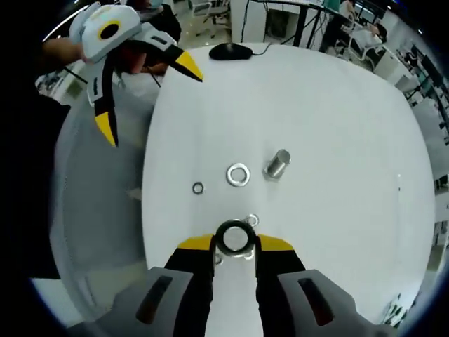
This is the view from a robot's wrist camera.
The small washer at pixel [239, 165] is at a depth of 23 centimeters.
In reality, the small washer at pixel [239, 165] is 3 centimeters wide.
